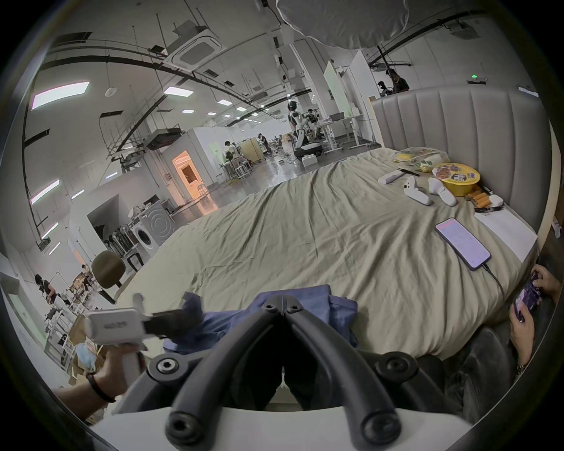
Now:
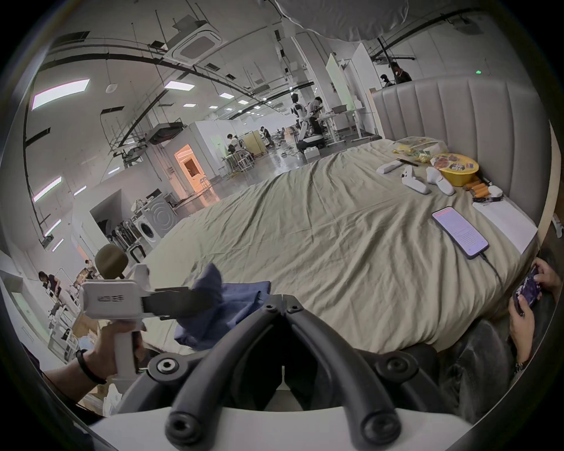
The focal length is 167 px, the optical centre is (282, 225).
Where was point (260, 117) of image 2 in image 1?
[258, 124]
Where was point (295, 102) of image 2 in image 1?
[293, 110]
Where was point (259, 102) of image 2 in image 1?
[257, 109]
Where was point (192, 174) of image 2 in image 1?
[190, 181]
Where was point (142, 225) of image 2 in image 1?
[139, 231]
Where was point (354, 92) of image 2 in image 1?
[351, 100]
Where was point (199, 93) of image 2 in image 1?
[198, 99]
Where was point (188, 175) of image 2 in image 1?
[185, 181]
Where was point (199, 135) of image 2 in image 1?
[197, 142]
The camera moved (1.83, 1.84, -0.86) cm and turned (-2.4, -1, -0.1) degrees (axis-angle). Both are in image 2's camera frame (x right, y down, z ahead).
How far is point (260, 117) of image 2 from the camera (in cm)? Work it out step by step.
In image 1: (258, 124)
Lens distortion: too large to triangulate
Depth ≈ 621.2 cm
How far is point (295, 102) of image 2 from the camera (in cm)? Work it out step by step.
In image 1: (293, 110)
Lens distortion: too large to triangulate
Depth ≈ 329.4 cm
